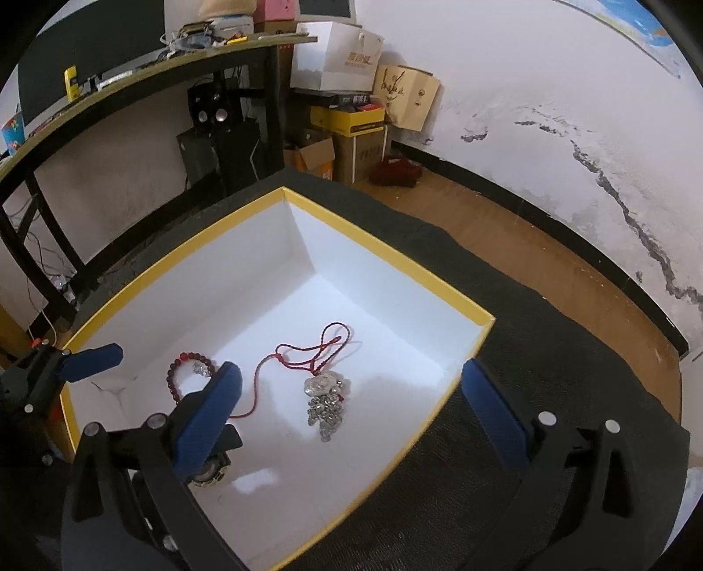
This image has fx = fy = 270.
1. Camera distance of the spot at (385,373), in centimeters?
Its depth is about 25.6 centimeters.
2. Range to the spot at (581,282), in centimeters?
It's 97.7 centimeters away.
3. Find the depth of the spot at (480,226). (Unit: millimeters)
It's roughly 1162 millimeters from the lens.
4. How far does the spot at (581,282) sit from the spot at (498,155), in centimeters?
The distance is about 78.0 centimeters.
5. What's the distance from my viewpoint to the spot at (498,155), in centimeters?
It's about 113.8 centimeters away.
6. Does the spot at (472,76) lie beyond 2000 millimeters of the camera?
no
